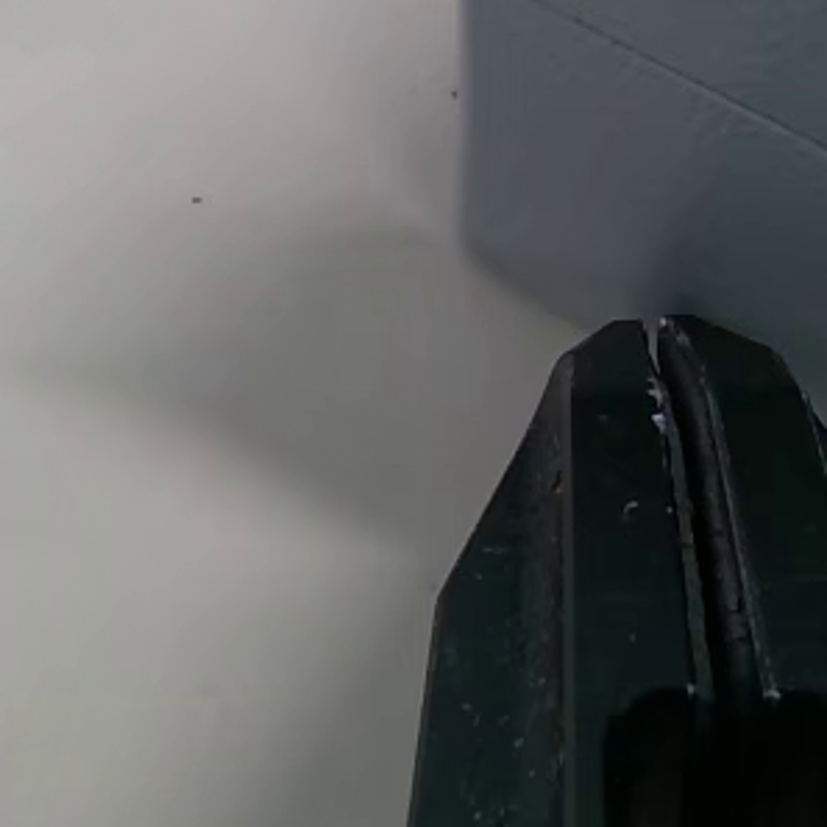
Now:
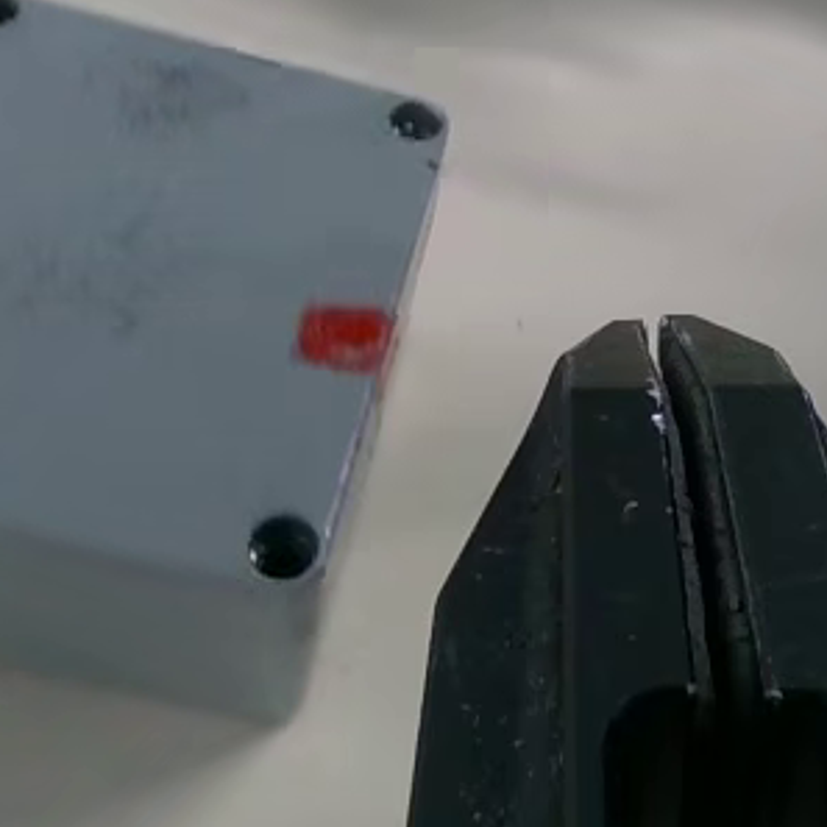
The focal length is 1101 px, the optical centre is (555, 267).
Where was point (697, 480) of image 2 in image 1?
on the gripper
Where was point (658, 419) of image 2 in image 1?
on the gripper
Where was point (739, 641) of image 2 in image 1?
on the gripper
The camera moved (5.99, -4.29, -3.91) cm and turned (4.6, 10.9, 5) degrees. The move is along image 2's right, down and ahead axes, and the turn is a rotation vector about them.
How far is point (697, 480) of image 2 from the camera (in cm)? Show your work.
Same point in image 1: it moves with the camera, so can't triangulate
Depth by eye ≈ 7.2 cm
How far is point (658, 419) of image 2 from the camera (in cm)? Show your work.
Same point in image 1: it moves with the camera, so can't triangulate
Depth by eye ≈ 7.5 cm
